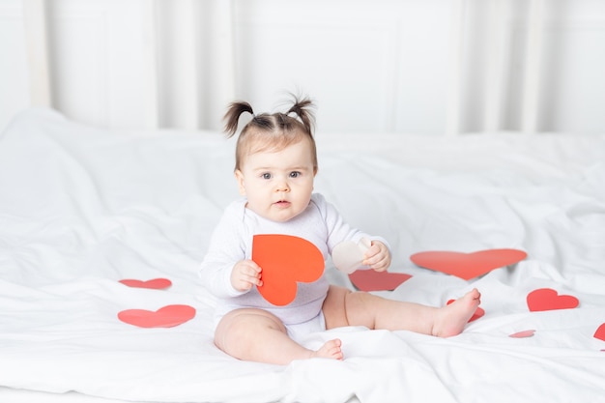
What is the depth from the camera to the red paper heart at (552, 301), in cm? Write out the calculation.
Opposite edges: (526, 304), (578, 300)
Actual size across the line of sight: about 8.6 cm
Size in the image = sqrt((578 - 526)^2 + (304 - 300)^2) = 52 px
Focal length: about 1370 px
Depth = focal length * actual size / size in the image = 1370 * 8.6 / 52 = 226.6 cm
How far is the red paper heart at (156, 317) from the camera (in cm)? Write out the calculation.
Opposite edges: (119, 320), (196, 312)
Actual size across the line of sight: about 12.5 cm
Size in the image = sqrt((196 - 119)^2 + (320 - 312)^2) = 77 px
Depth = focal length * actual size / size in the image = 1370 * 12.5 / 77 = 222.4 cm
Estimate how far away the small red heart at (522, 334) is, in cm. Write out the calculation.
Opposite edges: (509, 336), (535, 332)
Actual size across the line of sight: about 4.1 cm
Size in the image = sqrt((535 - 509)^2 + (336 - 332)^2) = 26 px
Depth = focal length * actual size / size in the image = 1370 * 4.1 / 26 = 216.0 cm
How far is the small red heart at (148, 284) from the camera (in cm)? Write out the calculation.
Opposite edges: (119, 282), (171, 282)
Actual size across the line of sight: about 9.1 cm
Size in the image = 171 - 119 = 52 px
Depth = focal length * actual size / size in the image = 1370 * 9.1 / 52 = 239.8 cm
